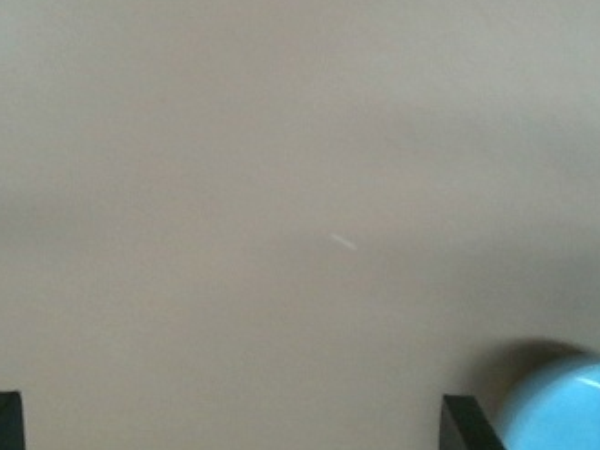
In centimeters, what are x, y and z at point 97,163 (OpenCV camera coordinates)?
(-12.3, -3.8, 42.2)

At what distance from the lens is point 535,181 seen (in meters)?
0.458

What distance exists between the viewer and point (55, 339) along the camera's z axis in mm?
443

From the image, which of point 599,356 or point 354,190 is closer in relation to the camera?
point 354,190

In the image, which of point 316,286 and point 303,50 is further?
point 316,286

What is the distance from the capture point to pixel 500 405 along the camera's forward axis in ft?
1.605

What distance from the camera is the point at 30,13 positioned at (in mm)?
398

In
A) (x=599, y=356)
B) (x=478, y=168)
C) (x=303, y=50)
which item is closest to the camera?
(x=303, y=50)

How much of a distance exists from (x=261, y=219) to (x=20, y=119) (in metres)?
0.157

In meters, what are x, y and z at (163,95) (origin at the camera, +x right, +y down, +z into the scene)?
(-0.082, -0.078, 0.418)

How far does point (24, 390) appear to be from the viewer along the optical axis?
17.61 inches

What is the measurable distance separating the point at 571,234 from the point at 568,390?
10.2 cm

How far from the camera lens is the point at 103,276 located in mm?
438

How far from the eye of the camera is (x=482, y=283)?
469mm

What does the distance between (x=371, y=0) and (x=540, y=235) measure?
0.187m

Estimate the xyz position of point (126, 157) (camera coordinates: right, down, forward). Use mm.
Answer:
(-105, -41, 424)

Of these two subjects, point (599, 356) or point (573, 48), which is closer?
point (573, 48)

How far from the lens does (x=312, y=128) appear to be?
43.4 cm

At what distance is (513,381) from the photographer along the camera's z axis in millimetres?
486

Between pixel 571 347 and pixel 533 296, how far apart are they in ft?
0.151

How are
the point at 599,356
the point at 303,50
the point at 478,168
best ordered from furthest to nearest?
the point at 599,356
the point at 478,168
the point at 303,50

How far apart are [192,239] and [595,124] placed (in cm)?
26.7

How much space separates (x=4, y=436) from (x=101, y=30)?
0.311m
